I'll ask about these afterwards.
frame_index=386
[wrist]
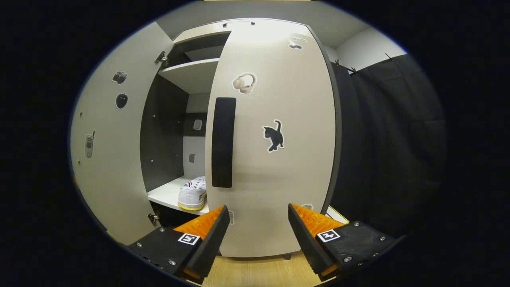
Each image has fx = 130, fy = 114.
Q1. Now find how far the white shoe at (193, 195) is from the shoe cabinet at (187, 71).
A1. About 29.6 cm.

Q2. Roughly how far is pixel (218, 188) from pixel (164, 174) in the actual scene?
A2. About 26.5 cm.

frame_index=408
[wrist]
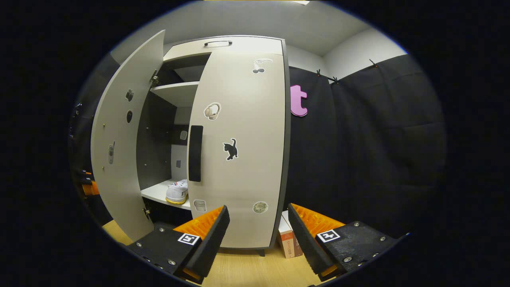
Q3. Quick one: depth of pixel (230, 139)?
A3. About 20.3 cm.

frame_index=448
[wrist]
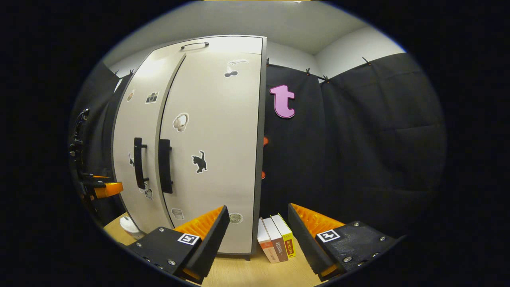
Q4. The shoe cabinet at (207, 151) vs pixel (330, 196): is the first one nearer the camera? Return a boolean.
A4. True

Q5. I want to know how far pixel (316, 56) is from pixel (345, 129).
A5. About 151.8 cm.

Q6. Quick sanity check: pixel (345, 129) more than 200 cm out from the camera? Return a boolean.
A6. False

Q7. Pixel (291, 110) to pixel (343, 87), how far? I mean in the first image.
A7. About 106.1 cm.

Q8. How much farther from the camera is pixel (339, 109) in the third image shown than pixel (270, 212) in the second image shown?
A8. 64.2 cm.

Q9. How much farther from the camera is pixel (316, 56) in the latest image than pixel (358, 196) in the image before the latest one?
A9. 69.0 cm.

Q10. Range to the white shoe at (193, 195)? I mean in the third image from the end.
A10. About 15.7 cm.

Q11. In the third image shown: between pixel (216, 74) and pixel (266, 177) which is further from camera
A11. Pixel (266, 177).

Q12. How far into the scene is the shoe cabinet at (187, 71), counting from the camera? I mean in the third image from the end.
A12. About 22.2 cm.

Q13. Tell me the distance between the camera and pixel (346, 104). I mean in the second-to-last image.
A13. About 85.1 cm.

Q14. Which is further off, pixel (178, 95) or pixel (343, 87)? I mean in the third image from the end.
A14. Pixel (343, 87).

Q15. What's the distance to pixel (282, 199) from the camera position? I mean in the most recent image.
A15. About 79.9 cm.

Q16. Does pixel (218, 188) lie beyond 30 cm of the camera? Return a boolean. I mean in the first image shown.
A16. False

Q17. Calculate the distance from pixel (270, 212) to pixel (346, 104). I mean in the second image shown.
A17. About 113.1 cm.

